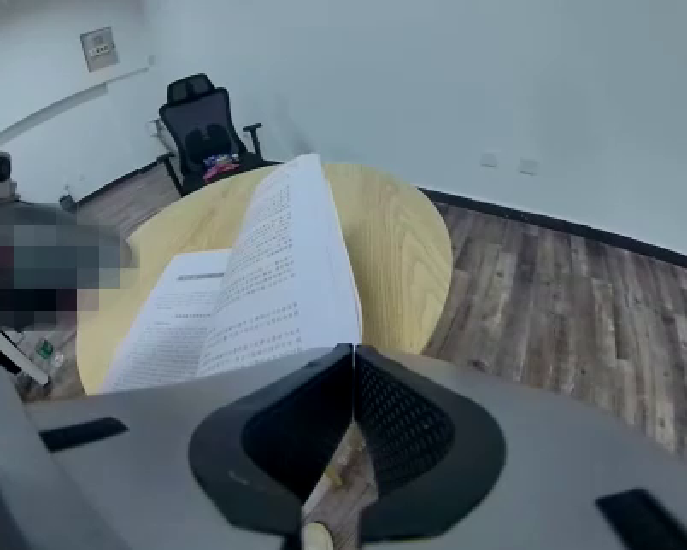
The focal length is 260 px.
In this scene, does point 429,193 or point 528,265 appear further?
point 429,193

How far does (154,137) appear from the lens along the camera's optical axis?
3.128m

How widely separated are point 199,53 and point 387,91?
2253 millimetres

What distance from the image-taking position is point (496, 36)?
0.786 meters

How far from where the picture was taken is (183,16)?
5.394 feet

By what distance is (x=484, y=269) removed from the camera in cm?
119.0

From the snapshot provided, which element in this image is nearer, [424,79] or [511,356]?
[511,356]

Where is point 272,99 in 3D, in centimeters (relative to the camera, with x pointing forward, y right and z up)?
(182.7, -62.5, 145.9)

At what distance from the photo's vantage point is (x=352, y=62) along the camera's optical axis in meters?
1.270

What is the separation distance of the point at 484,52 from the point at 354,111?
0.913 meters

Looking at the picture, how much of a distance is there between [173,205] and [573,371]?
1390 mm

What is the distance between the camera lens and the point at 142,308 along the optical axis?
0.289m

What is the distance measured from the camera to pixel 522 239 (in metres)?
1.275

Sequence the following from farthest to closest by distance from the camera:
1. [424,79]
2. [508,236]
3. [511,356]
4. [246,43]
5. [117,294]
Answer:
1. [246,43]
2. [508,236]
3. [424,79]
4. [511,356]
5. [117,294]

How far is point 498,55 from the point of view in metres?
0.847

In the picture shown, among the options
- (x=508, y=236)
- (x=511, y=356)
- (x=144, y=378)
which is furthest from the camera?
(x=508, y=236)

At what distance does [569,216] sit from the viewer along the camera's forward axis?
117.2 cm

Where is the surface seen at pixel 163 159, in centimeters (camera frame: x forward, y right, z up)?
(120.6, -104.3, 61.3)

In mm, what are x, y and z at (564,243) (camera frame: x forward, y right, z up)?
(1192, 1264, 129)

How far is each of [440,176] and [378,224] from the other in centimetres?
139.2

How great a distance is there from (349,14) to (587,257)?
198.5cm

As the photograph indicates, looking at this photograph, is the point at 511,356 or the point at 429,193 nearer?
the point at 511,356

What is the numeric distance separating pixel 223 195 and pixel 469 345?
982mm
